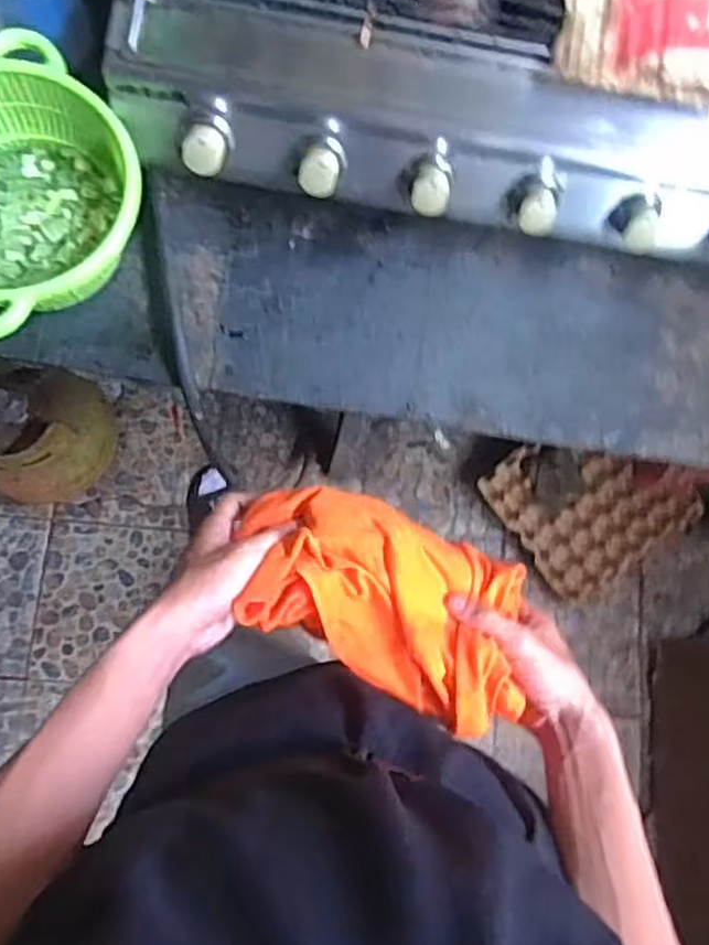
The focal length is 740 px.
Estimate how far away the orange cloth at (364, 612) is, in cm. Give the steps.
Edges: (237, 536), (506, 661)
True span ≈ 22.8 cm
Span in the image = sqrt((506 - 237)^2 + (661 - 536)^2) = 297 px
Depth = focal length * true span / span in the image = 740 * 22.8 / 297 = 56.8 cm
